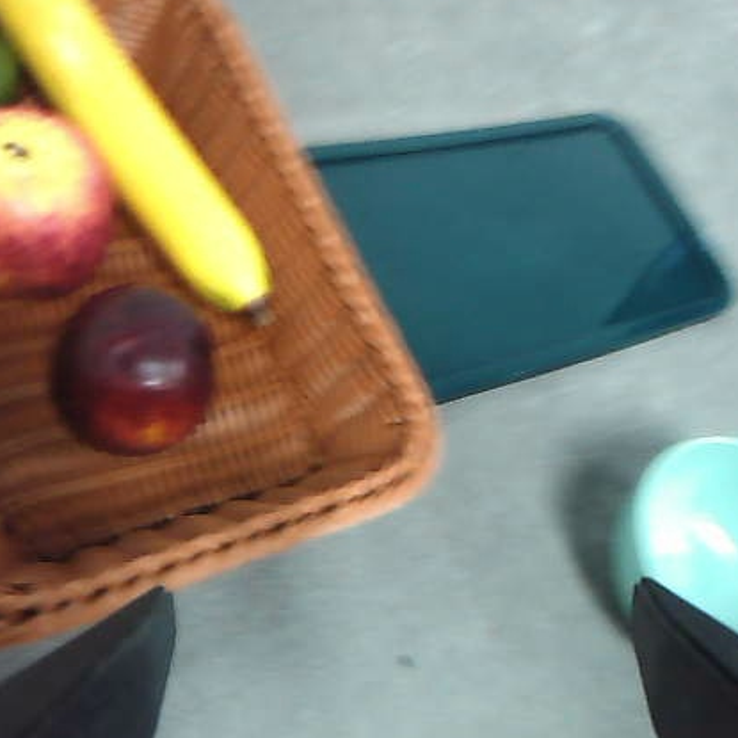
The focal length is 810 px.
For the yellow banana at (128,134) versus the dark green tray at (518,251), closer to the camera is the yellow banana.
The real width of the plum at (139,365) is roughly 0.06 m.
From where the picture was taken, the red-orange apple at (16,198) is about 0.30 m away.
The distance of the brown wicker basket at (360,466) from the dark green tray at (518,251) is about 0.20 m.
The plum at (139,365) and the yellow banana at (128,134) sit about 0.12 m from each other.
